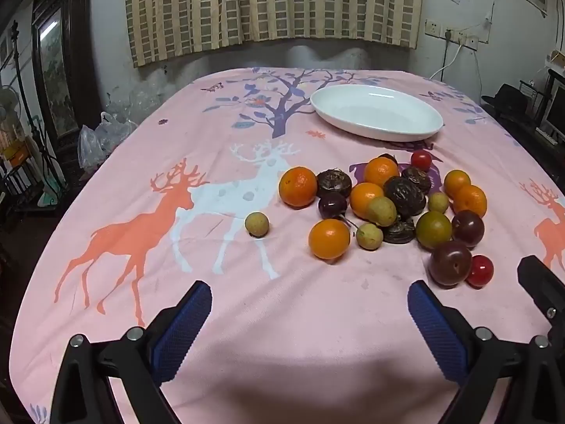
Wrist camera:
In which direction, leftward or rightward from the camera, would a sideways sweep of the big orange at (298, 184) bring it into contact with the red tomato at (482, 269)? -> rightward
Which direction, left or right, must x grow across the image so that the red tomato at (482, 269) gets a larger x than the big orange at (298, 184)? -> right
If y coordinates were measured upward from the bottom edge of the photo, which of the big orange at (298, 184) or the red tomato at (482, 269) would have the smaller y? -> the red tomato
